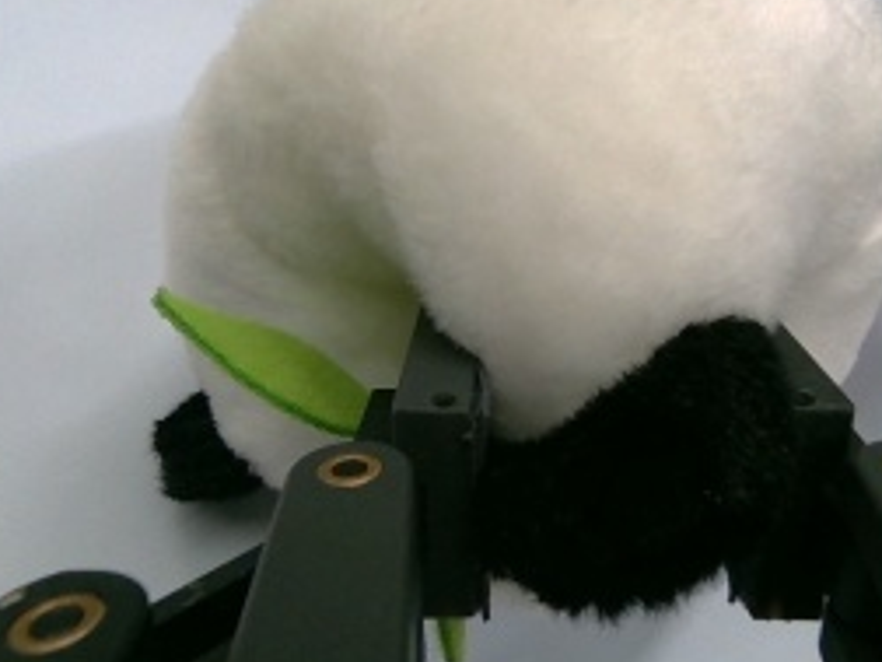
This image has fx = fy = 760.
Input: Tell me how long the black ear located at (621, 502) is, end to end. Use inches.
Output: 1.5
Input: Edge to edge, how wide is the black ear located at (621, 502)? Use inches.
Output: 0.9
Input: Say the depth of the green felt leaf located at (278, 366). Use inches.
Output: 4.3
